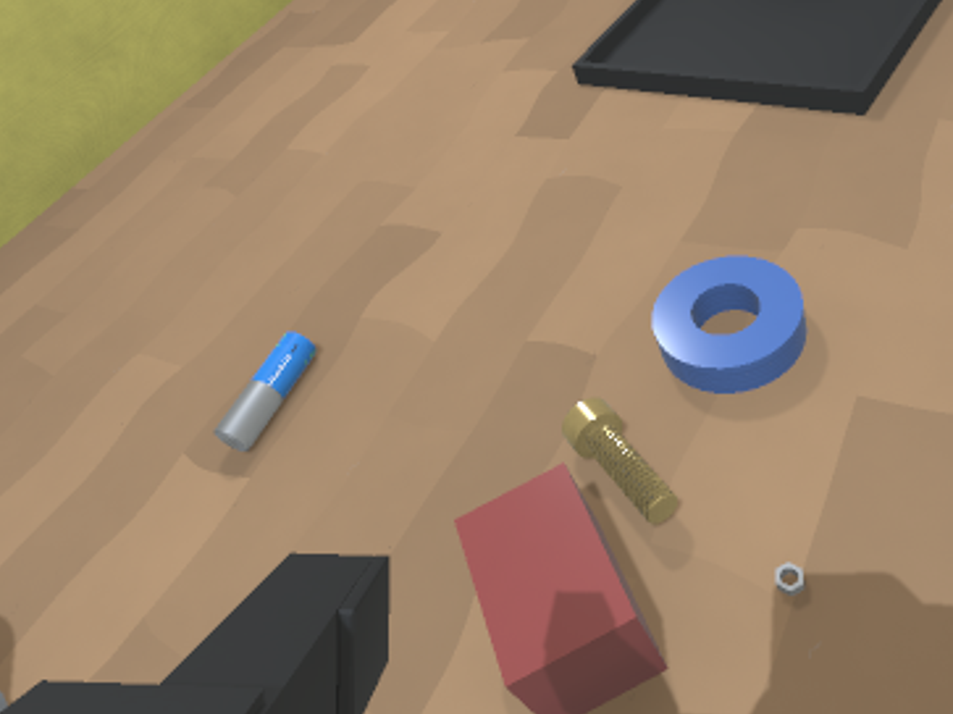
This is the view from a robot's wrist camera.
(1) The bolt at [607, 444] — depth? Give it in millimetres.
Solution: 330 mm
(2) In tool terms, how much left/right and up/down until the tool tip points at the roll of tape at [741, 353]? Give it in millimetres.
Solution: right by 59 mm / up by 19 mm
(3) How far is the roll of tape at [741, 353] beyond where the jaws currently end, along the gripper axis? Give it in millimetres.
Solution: 222 mm
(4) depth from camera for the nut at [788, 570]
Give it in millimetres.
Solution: 287 mm
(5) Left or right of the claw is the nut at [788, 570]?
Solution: right
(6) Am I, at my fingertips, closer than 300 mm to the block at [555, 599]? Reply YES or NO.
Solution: YES
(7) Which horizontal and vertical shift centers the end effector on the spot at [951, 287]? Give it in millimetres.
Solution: right by 157 mm / up by 48 mm
